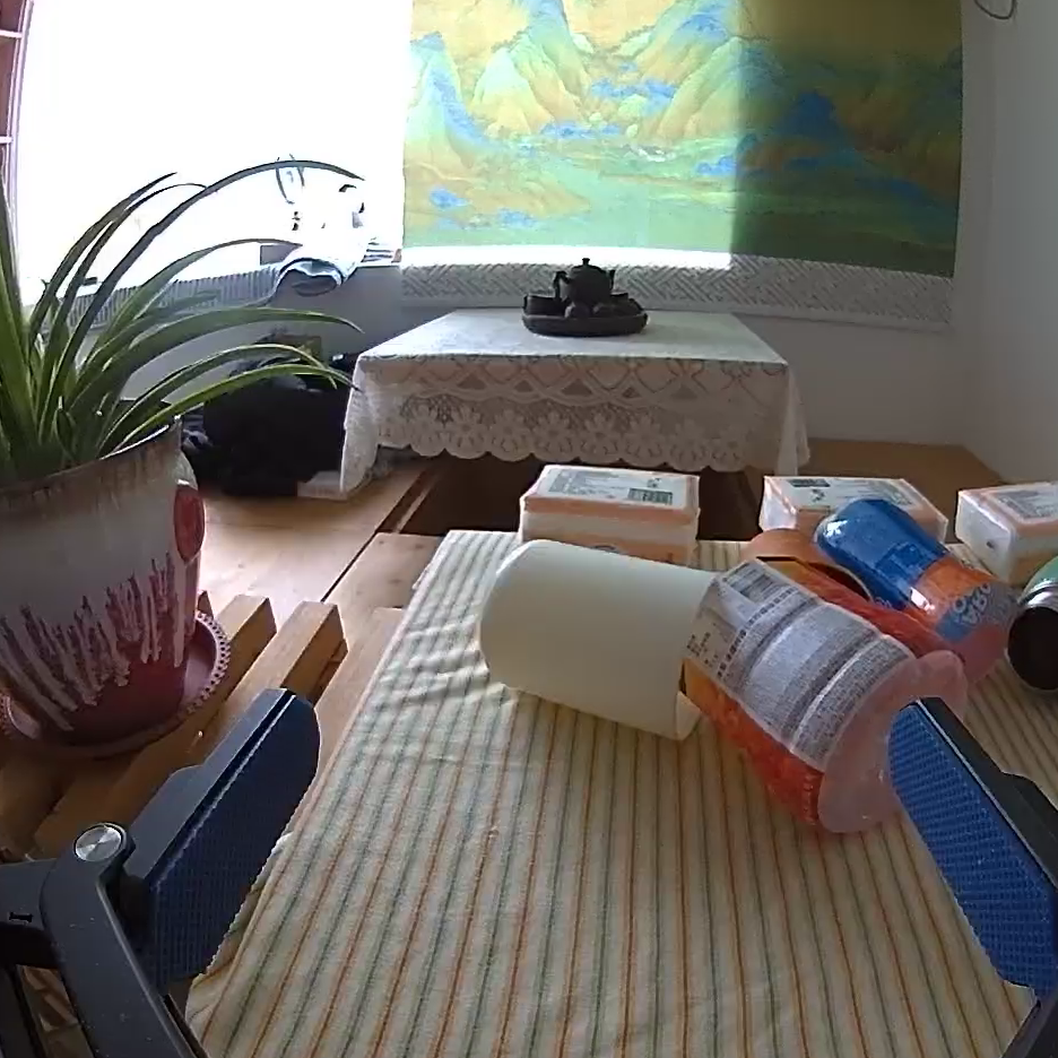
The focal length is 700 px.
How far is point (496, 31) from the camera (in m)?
1.46
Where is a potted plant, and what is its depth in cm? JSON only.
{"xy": [51, 491], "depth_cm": 21.3}
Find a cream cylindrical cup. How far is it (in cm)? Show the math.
Location: (586, 629)
Endpoints: (581, 710), (611, 552)
Size in the image = sqrt((611 - 581)**2 + (710 - 552)**2) = 161 px
True size ~ 6.9 cm
Distance = focal length * true size / size in the image = 700 * 6.9 / 161 = 30.0 cm
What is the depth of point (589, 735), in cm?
29.6
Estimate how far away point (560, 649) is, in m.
0.28
